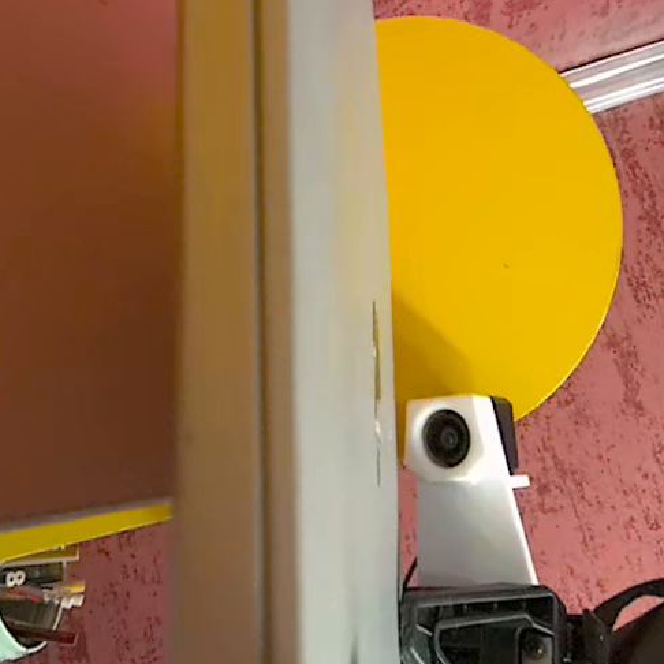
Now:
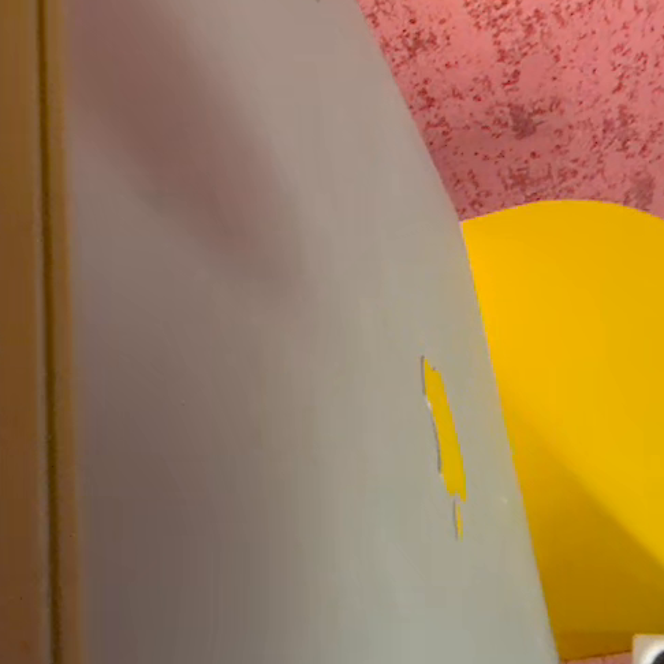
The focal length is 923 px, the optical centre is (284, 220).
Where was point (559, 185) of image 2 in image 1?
[401, 6]
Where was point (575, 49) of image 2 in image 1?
out of view
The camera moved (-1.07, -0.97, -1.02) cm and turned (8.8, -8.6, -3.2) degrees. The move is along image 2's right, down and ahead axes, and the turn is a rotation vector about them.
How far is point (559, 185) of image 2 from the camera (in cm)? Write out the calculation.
In image 1: (401, 6)
Lens distortion: small, but non-square pixels can throw off triangulation
Depth by eye: about 62.3 cm
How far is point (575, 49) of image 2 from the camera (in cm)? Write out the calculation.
In image 1: out of view, so can't triangulate
Depth by eye: about 48.1 cm
